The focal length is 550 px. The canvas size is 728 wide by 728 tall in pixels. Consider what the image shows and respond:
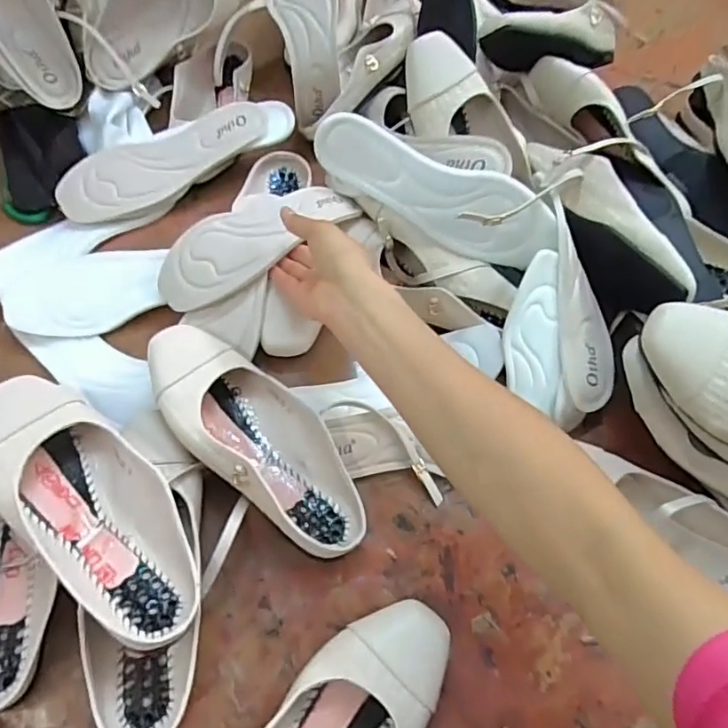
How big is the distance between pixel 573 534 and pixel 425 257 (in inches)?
11.39

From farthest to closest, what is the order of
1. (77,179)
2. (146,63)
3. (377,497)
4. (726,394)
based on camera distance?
(146,63) → (77,179) → (377,497) → (726,394)

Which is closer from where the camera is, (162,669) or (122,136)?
(162,669)

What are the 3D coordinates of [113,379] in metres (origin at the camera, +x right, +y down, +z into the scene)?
(-0.226, 0.014, 0.496)

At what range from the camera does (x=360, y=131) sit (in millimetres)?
463

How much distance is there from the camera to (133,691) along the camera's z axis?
38.1cm

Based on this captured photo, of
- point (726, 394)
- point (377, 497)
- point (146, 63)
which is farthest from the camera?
point (146, 63)

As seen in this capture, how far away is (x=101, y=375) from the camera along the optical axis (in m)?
0.497

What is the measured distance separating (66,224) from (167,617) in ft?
1.336

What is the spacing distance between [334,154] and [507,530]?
13.04 inches

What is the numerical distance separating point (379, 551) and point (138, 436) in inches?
8.41

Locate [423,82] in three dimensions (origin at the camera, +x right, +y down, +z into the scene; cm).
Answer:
(5.4, -25.8, 50.4)

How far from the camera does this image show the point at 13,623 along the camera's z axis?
15.68 inches

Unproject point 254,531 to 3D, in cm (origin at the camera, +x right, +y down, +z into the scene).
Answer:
(-8.8, 13.4, 44.0)

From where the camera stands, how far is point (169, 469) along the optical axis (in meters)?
0.425

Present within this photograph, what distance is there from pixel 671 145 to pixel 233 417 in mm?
571

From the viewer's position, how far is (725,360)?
0.389m

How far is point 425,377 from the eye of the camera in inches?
14.23

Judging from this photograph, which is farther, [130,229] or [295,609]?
[130,229]

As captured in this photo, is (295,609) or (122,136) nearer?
(295,609)

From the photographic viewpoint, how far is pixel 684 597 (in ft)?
0.850

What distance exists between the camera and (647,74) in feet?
2.496

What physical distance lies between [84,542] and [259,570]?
12.9 cm
